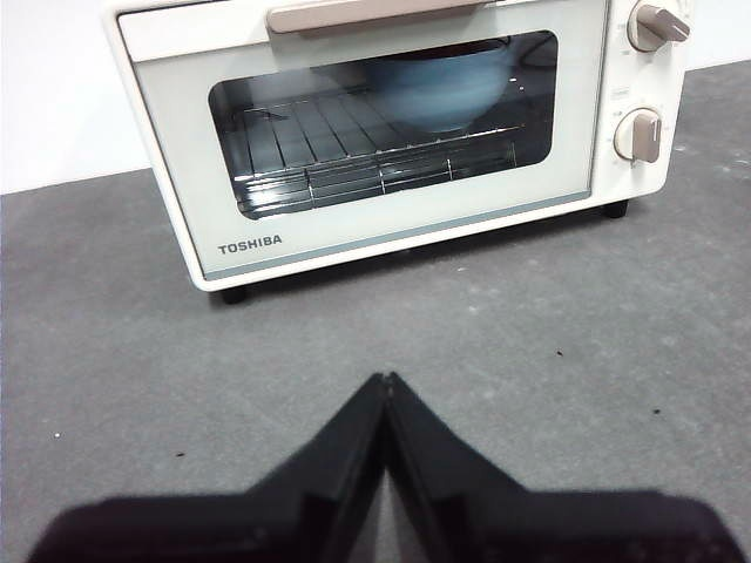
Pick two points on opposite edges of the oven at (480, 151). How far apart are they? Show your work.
Physical size ~ 36.8 cm
Edges: (149, 151), (670, 151)
Size in pixels = 670 - 149 = 521 px
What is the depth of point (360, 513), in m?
0.090
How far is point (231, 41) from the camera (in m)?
0.299
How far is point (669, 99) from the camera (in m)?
0.380
